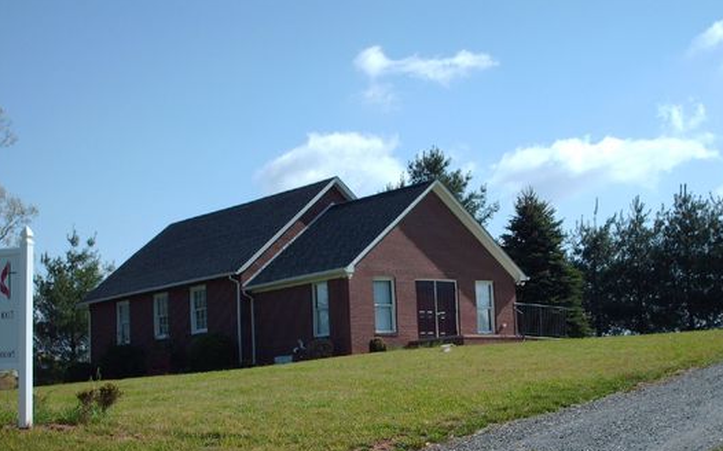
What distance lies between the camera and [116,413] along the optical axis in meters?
15.5

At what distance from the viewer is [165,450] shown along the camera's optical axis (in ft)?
43.3

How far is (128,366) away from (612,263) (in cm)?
2616

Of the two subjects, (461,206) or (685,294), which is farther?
(685,294)

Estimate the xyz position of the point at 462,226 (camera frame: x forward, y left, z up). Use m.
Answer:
(34.63, -3.23, -0.02)

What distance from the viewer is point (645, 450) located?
490 inches

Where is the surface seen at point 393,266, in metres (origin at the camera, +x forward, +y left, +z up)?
(32.17, -0.96, -1.20)

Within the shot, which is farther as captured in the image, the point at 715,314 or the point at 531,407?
the point at 715,314

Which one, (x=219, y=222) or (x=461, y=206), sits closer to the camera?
(x=461, y=206)

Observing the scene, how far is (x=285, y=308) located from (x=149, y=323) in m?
7.70

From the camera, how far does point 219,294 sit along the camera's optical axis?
3507 cm

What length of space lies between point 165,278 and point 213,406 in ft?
71.0

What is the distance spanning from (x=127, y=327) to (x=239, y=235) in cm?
640

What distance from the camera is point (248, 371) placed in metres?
24.5

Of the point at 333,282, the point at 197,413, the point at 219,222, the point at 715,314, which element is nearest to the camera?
the point at 197,413

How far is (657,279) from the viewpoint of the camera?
51622 mm

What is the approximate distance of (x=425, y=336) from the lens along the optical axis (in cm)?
3269

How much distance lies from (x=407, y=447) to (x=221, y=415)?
3109 millimetres

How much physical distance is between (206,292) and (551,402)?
2092 centimetres

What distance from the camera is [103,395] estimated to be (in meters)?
14.6

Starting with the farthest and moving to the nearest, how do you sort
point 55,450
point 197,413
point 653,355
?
point 653,355 > point 197,413 > point 55,450

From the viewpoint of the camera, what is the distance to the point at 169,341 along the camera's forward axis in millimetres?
36956

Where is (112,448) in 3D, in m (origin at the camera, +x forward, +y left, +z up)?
(13.08, 2.99, -2.68)
